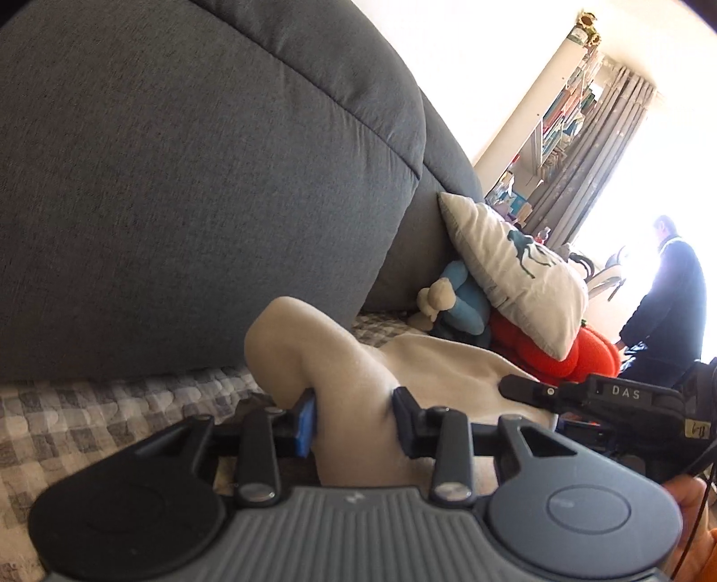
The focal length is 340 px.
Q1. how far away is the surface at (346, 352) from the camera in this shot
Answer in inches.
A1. Approximately 5.1 inches

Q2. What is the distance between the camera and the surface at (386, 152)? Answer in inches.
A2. Approximately 14.3 inches

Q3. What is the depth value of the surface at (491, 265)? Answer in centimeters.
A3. Approximately 58.5 centimeters

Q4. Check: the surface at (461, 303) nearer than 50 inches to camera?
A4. Yes

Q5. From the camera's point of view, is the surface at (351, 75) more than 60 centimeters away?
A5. No

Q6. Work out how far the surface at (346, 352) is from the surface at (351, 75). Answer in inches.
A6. Approximately 11.5 inches

